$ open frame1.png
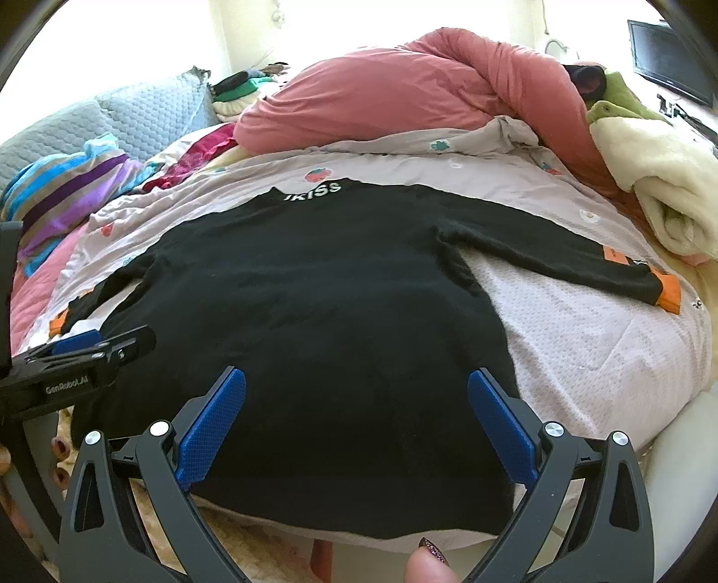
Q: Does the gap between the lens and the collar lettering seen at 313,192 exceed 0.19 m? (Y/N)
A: Y
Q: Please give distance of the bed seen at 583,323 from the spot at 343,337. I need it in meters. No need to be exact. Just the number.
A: 0.21
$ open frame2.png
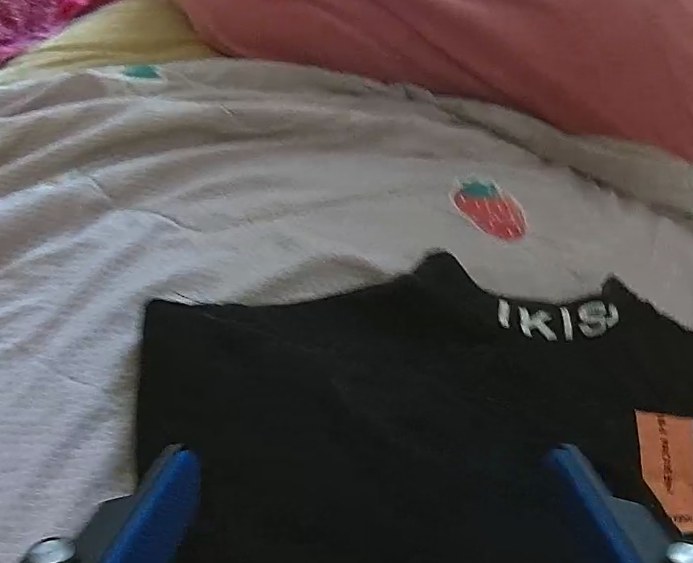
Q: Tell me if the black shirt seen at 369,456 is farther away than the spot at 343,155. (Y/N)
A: N
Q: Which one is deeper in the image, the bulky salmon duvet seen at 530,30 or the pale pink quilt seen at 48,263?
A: bulky salmon duvet
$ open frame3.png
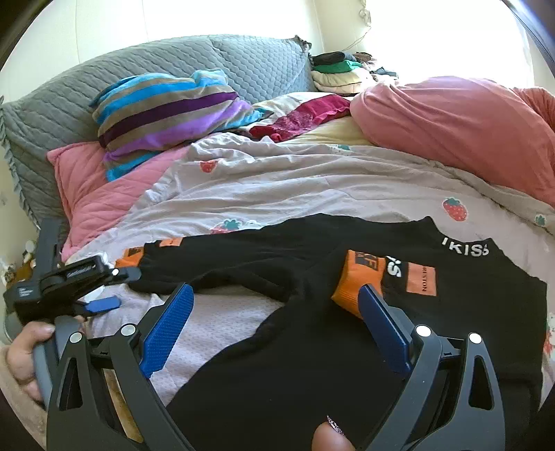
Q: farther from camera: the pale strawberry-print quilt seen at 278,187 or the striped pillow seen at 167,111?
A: striped pillow
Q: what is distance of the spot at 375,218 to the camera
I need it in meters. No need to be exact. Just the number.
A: 0.32
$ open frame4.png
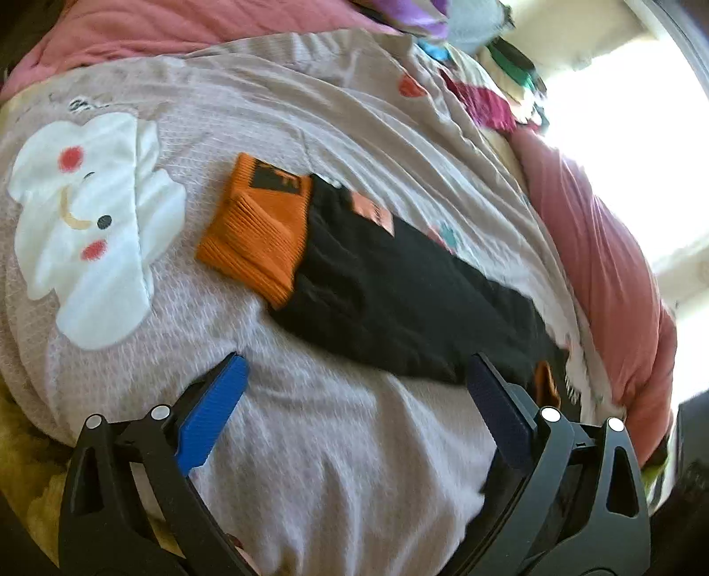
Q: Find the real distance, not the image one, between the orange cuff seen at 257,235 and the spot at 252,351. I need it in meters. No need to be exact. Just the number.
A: 0.05
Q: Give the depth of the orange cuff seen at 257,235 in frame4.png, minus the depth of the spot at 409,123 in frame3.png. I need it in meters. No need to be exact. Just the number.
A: -0.29
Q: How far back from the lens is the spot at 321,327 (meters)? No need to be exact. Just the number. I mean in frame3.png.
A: 0.19
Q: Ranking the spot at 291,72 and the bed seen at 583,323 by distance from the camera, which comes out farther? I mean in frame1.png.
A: spot at 291,72
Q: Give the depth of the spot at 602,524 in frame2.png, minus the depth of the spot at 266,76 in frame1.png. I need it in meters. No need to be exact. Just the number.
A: -1.50
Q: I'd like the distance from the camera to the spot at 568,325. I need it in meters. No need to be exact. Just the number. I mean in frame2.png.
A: 0.27
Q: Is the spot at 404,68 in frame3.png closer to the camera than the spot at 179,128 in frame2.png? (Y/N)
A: N
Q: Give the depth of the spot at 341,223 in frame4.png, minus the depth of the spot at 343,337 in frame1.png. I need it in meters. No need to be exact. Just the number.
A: -0.03
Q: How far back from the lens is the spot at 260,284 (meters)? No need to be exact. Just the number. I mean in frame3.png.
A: 0.23
